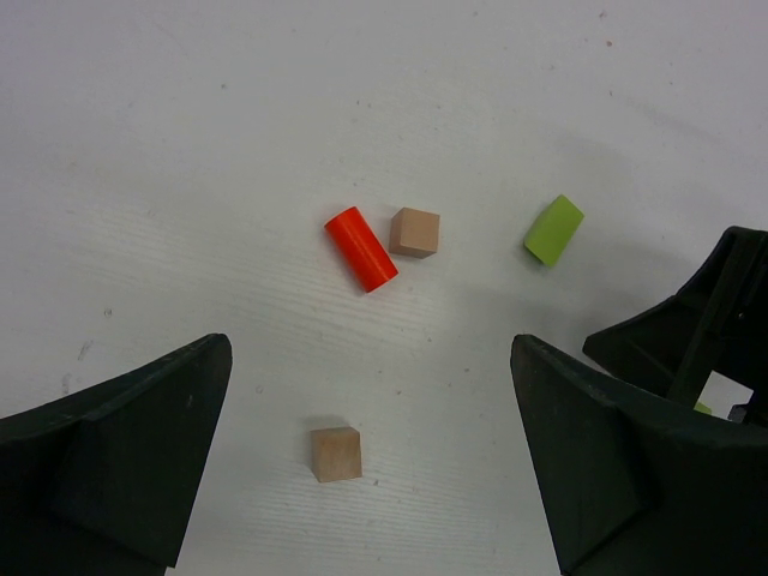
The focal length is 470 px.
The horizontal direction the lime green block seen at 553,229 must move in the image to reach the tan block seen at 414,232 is left.
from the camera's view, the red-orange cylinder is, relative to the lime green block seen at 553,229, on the left.
